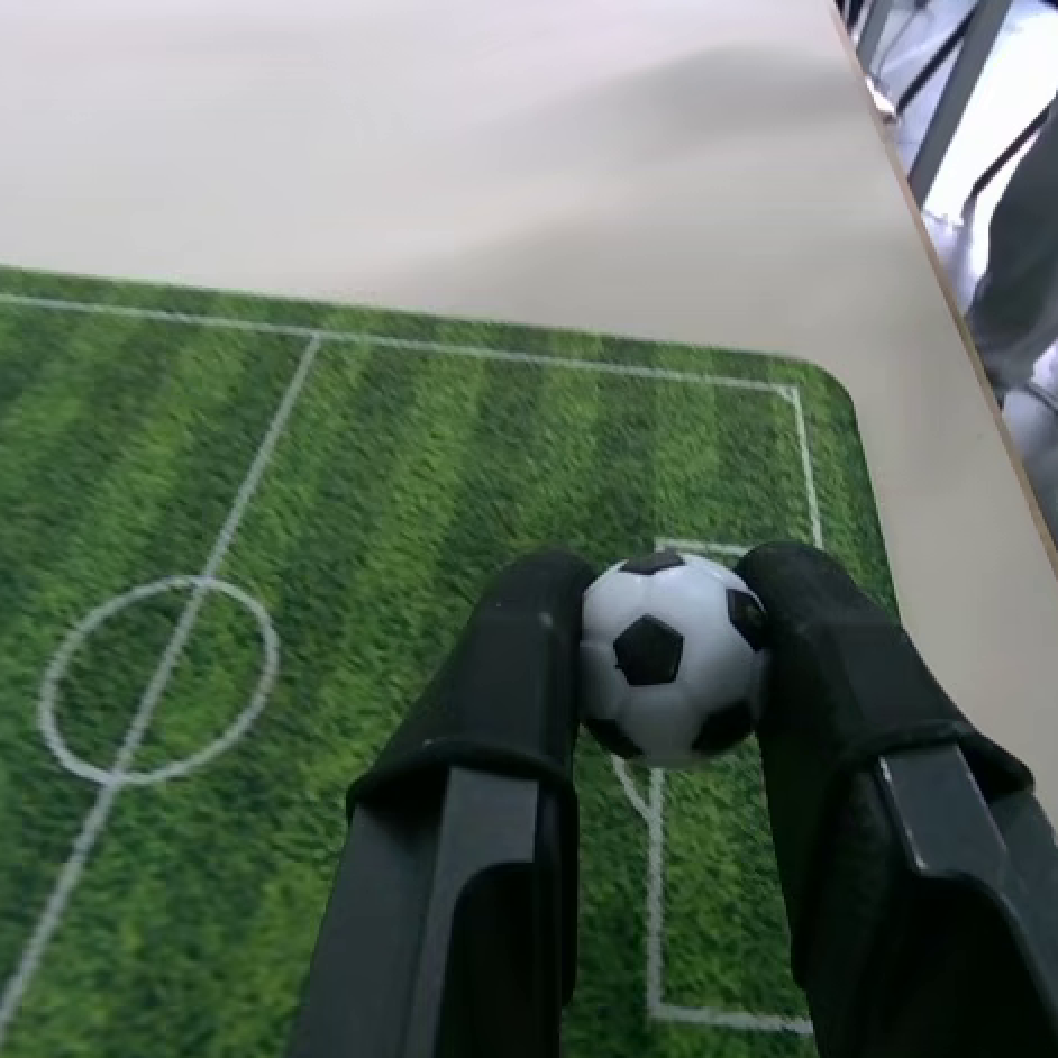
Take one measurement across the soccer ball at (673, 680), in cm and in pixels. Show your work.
Physical size ~ 2.1 cm
Edge pixels: (673, 553), (673, 767)
Apparent size = 767 - 553 = 214 px
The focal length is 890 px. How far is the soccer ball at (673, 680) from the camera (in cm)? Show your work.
Distance = focal length * physical size / apparent size = 890 * 2.1 / 214 = 8.7 cm
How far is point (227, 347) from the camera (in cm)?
19.7
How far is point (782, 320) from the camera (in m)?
0.22
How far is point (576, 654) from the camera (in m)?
0.08
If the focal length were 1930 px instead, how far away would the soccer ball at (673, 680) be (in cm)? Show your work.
Distance = focal length * physical size / apparent size = 1930 * 2.1 / 214 = 18.9 cm
